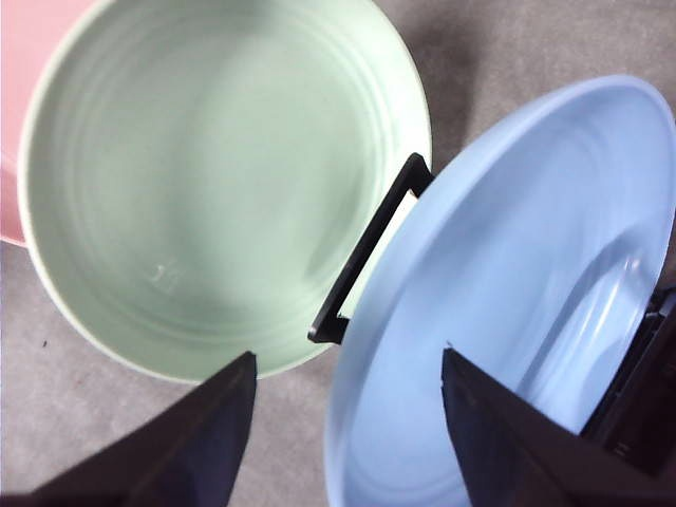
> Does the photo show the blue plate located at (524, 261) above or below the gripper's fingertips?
Above.
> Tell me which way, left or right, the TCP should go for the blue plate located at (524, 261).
Right.
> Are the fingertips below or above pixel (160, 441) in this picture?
Above.
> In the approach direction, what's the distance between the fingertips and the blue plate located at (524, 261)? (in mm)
77 millimetres.
